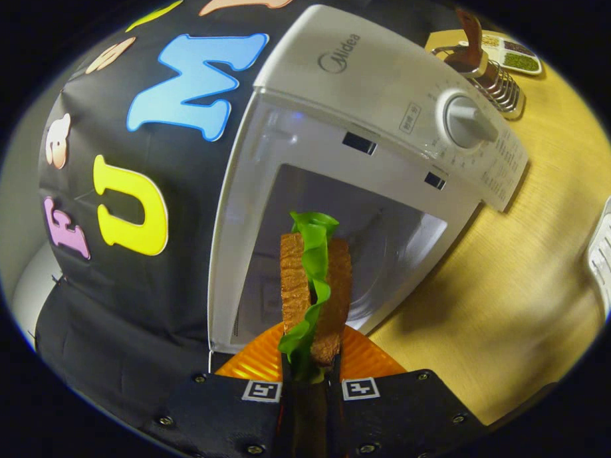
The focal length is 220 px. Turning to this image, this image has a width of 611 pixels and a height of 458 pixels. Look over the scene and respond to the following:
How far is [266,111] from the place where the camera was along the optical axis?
0.10m

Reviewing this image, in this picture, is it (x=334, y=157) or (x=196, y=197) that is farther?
(x=196, y=197)

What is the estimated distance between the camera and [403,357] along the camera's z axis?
23.3cm

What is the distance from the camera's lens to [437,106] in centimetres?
8.3

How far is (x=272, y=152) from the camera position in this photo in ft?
0.37

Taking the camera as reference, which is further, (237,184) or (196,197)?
(196,197)

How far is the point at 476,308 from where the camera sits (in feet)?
0.54

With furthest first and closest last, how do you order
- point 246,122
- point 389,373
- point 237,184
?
1. point 237,184
2. point 246,122
3. point 389,373

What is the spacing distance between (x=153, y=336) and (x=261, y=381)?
813mm

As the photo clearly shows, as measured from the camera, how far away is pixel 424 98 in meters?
0.08

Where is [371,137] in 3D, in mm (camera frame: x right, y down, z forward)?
(38, -60, 109)

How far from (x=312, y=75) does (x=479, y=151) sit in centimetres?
12.3

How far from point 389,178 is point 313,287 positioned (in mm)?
96

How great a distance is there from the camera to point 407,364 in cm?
22.0

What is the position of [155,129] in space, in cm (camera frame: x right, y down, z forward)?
(-36.0, -27.3, 36.1)

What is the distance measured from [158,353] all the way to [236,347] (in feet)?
2.18

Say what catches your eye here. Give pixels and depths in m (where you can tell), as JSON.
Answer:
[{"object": "wooden table", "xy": [520, 270]}, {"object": "microwave oven", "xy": [374, 90], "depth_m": 0.076}]

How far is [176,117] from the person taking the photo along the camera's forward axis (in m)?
0.35
